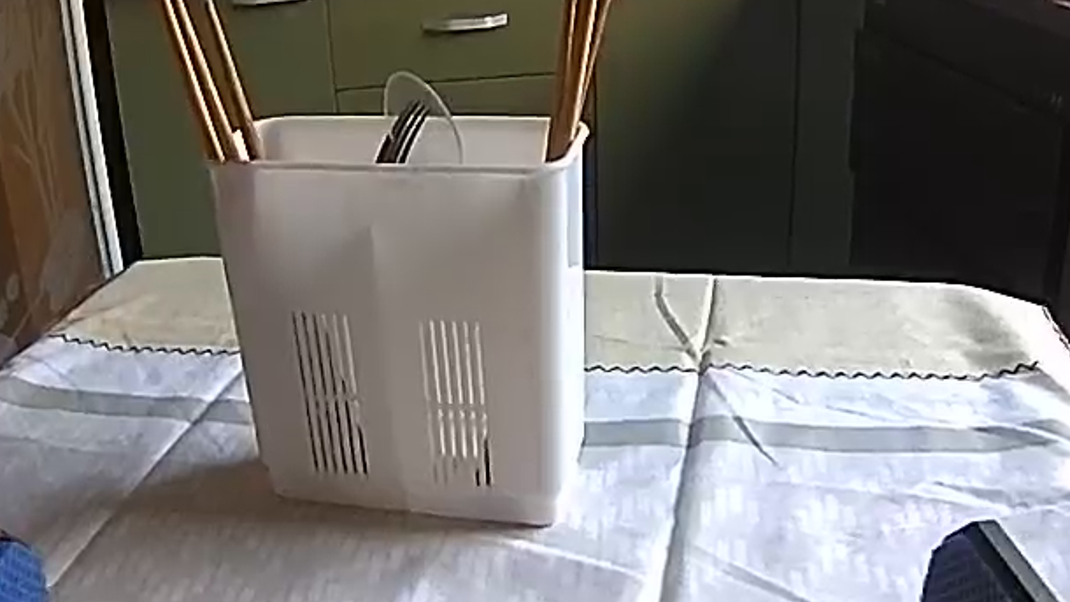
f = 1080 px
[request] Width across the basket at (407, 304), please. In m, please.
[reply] About 0.140 m
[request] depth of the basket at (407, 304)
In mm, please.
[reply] About 409 mm
